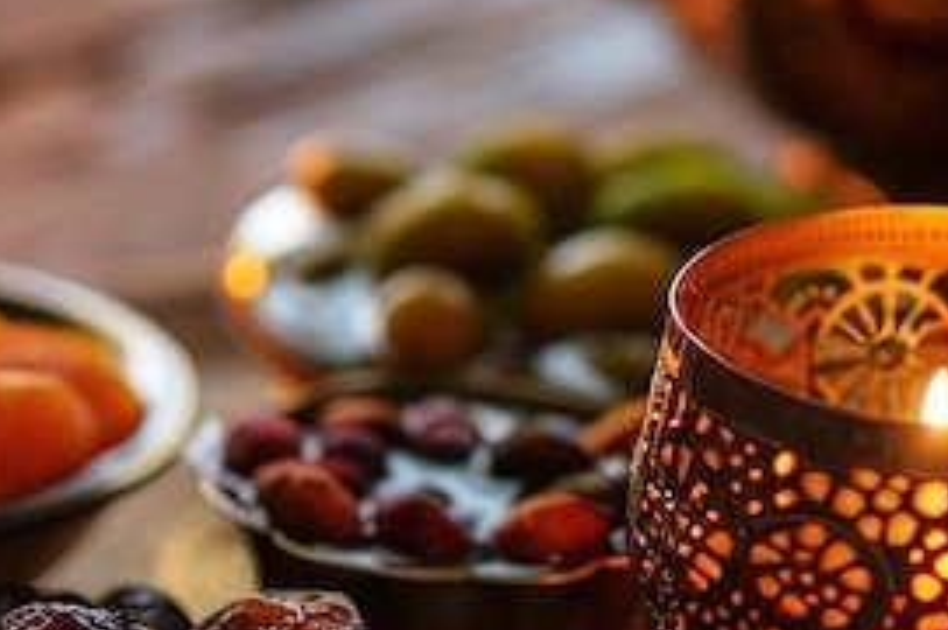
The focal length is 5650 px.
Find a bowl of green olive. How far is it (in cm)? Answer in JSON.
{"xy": [480, 253], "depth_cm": 88.4}
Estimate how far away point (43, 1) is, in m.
1.105
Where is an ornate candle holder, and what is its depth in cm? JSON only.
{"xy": [946, 530], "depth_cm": 71.0}
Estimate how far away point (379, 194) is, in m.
0.911
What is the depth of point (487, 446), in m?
0.811
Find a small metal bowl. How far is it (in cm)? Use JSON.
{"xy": [463, 596], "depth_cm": 77.2}
